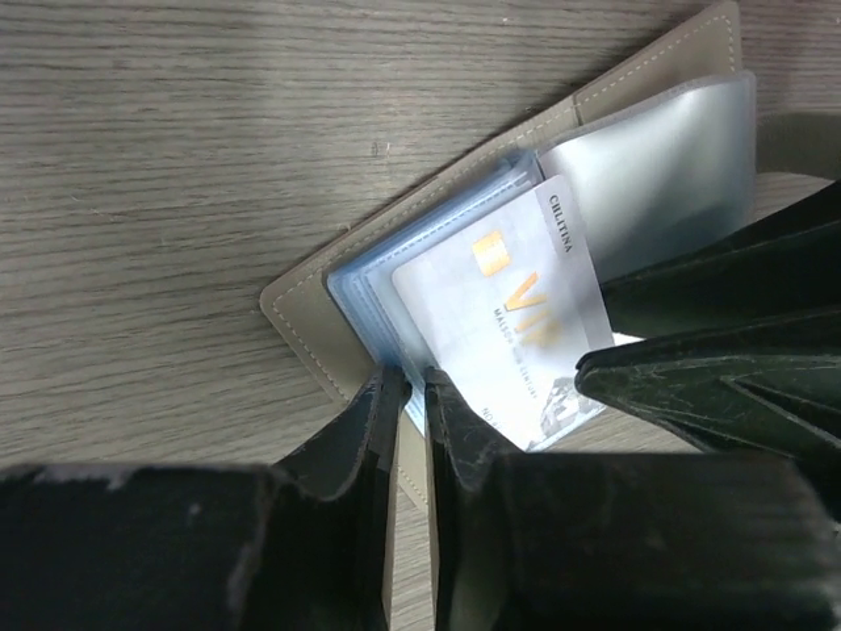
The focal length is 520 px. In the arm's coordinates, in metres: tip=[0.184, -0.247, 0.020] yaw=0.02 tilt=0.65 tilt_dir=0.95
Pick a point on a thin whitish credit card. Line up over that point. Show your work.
Thin whitish credit card: at (503, 299)
Where the gripper would land: (397, 368)
Gap right in the image ≈ 0.026 m
Gap up in the image ≈ 0.023 m
Image right, in the arm's axes = (cos(yaw), sin(yaw)) = (cos(0.02), sin(0.02)) = (1.000, 0.020)
Image up, in the arm's axes = (-sin(yaw), cos(yaw)) = (-0.020, 1.000)
Move = gap right × image right + gap up × image up = 0.026 × (1.000, 0.020) + 0.023 × (-0.020, 1.000) = (0.026, 0.024) m
New position = tip + move = (0.184, -0.247) + (0.026, 0.024) = (0.210, -0.223) m
Length of the move = √(0.026² + 0.024²) = 0.035 m
Lined up to begin with (within 0.02 m)? 0.035 ≥ 0.02, so no
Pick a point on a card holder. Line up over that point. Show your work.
Card holder: at (704, 46)
Where the gripper would land: (397, 368)
Gap right in the image ≈ 0.104 m
Gap up in the image ≈ 0.093 m
Image right, in the arm's axes = (cos(yaw), sin(yaw)) = (cos(0.02), sin(0.02)) = (1.000, 0.020)
Image up, in the arm's axes = (-sin(yaw), cos(yaw)) = (-0.020, 1.000)
Move = gap right × image right + gap up × image up = 0.104 × (1.000, 0.020) + 0.093 × (-0.020, 1.000) = (0.102, 0.095) m
New position = tip + move = (0.184, -0.247) + (0.102, 0.095) = (0.286, -0.152) m
Length of the move = √(0.102² + 0.095²) = 0.139 m
Lined up to begin with (within 0.02 m)? 0.139 ≥ 0.02, so no
